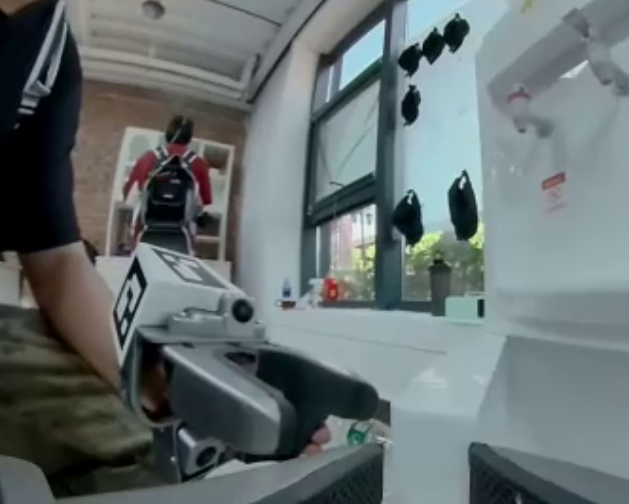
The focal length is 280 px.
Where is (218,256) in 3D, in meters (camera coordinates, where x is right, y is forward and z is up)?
(-0.892, 2.823, -0.030)

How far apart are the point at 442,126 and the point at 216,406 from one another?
1425 millimetres

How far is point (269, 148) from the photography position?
236.8 centimetres

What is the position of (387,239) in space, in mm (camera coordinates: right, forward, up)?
(343, 1373, 66)

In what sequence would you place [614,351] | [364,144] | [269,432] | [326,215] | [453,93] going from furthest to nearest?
1. [326,215]
2. [364,144]
3. [453,93]
4. [614,351]
5. [269,432]

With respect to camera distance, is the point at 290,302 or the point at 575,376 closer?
the point at 575,376

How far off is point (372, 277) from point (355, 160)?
0.735 meters

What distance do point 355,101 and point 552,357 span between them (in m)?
2.054

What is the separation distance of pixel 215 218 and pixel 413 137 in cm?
203.4

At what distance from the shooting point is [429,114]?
1.313 m

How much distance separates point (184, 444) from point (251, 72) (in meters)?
3.483

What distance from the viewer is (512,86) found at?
0.264 meters

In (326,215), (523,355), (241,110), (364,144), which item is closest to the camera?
(523,355)

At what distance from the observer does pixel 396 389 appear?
0.825 m

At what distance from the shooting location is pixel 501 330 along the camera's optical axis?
0.890 feet

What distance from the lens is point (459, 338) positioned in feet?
2.080

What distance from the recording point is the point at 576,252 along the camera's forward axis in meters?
0.203

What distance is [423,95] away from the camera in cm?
136.3

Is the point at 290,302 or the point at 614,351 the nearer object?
the point at 614,351

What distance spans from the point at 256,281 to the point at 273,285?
229 mm

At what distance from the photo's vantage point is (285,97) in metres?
2.347

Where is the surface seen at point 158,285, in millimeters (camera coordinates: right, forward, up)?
(-100, 187, -18)

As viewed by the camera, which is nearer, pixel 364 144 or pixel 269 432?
pixel 269 432
